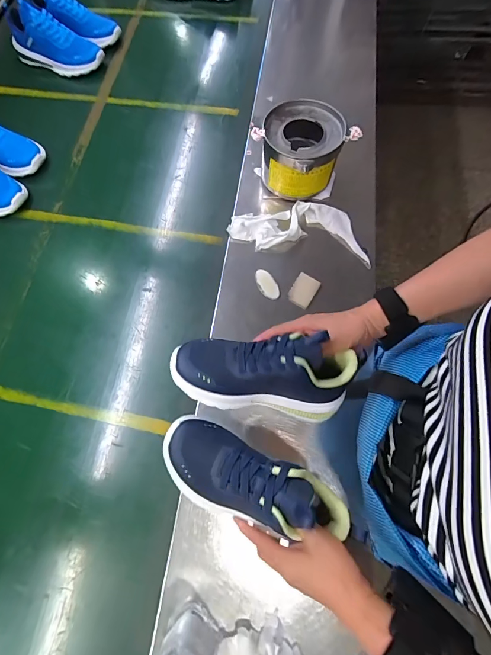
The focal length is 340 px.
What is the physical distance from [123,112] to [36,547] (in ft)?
2.808

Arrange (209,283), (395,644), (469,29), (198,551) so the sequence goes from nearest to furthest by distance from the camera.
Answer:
1. (395,644)
2. (198,551)
3. (209,283)
4. (469,29)

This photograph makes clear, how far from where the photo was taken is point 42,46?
71.5 cm

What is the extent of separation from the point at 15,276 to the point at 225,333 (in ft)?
1.375

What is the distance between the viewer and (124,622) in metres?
0.489

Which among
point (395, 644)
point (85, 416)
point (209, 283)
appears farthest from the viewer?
point (209, 283)

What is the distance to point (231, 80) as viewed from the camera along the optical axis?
792 mm

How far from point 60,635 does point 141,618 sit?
10.4 centimetres

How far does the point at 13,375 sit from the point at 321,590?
0.535 meters

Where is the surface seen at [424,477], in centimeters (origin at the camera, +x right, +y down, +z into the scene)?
(15.2, 12.5, 31.6)

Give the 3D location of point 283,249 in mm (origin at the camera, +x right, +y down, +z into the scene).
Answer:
(70, -148, 629)

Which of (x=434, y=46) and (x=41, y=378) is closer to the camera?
(x=41, y=378)

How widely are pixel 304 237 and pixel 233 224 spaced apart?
0.134 metres

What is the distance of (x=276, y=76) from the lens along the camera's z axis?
3.885 feet

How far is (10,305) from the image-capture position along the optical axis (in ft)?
1.938

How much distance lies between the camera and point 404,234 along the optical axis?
1.355 metres

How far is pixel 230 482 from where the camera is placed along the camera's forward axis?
37.5 centimetres

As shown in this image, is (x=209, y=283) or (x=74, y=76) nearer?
(x=209, y=283)

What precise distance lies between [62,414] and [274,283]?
41.3cm

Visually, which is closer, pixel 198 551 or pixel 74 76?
pixel 198 551

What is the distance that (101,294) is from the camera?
608 mm

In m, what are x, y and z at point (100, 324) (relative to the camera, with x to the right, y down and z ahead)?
(-0.258, -0.008, 0.592)

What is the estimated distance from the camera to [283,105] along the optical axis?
0.581m
